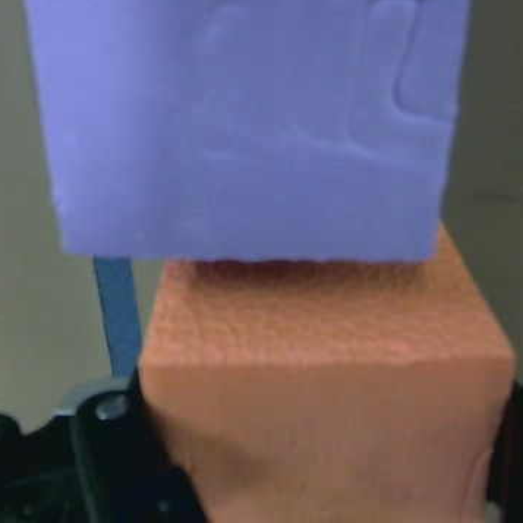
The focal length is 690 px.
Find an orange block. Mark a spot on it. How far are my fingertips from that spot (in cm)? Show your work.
Where the fingertips would meet: at (311, 335), depth ≈ 15.9 cm
Orange block: at (333, 391), depth ≈ 10.5 cm
Ahead = object depth - fingertip depth = 10.5 - 15.9 = -5.4 cm
Right of the fingertips ≈ -0.1 cm
Down from the fingertips ≈ -0.4 cm
Distance = sqrt(ahead^2 + right^2 + down^2) = sqrt((-5.4)^2 + (-0.1)^2 + (-0.4)^2) = 5.4 cm
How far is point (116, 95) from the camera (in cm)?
9.7
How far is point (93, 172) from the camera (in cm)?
10.1
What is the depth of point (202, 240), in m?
0.104
